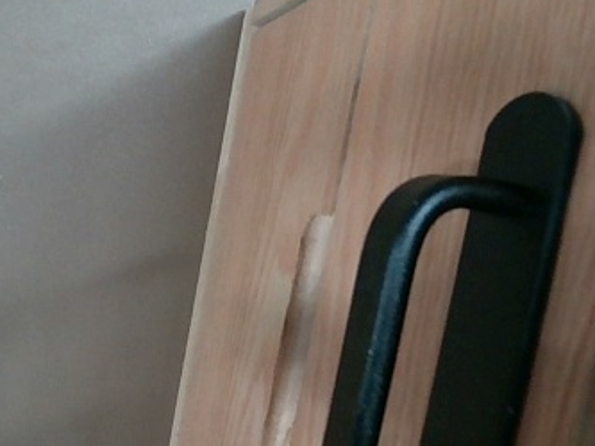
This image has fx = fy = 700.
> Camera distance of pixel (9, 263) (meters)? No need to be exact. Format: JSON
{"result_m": 0.36}
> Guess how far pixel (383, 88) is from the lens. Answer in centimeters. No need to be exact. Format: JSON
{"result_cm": 23}
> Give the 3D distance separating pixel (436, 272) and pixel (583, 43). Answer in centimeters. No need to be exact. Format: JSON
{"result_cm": 6}
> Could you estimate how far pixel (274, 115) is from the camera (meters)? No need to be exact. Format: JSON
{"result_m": 0.33}
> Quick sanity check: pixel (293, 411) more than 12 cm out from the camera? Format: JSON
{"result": true}
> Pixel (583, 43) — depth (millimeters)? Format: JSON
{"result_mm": 155}
